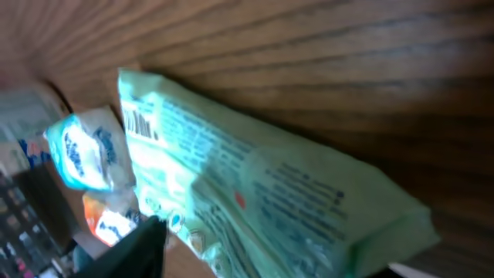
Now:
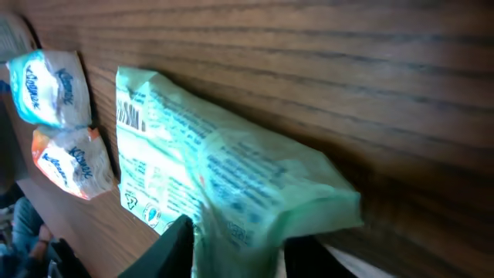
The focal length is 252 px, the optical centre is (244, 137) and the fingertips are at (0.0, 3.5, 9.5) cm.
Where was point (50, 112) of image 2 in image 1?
[97, 176]
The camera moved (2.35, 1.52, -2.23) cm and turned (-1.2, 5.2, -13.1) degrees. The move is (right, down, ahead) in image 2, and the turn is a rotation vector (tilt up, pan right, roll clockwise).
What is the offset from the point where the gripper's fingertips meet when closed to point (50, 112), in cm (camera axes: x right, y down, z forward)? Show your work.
In image 1: (97, 176)
Lens distortion: small
With the camera's turn undone = (97, 176) rotated by (1.2, -5.2, 13.1) degrees = (60, 134)
Parallax in y = 134 - 112 = 22 px
Pixels from centre = 134 - 137 = -3 px
Depth = (focal length × move down - pixels from centre × move ahead) / parallax = (252 × 1.52 - (-3) × (-2.23)) / 22 = (383.04 - 6.69) / 22 = 376.35 / 22 = 17.1 cm
Right of the camera ≈ -13.4 cm
Down from the camera ≈ -1.7 cm
From the fingertips = (right, down, depth) - fingertips = (-13.4, -1.7, 17.1) - (0.0, 3.5, 9.5) = (-13.4, -5.2, 7.6) cm
Is that point where the fingertips would close? no
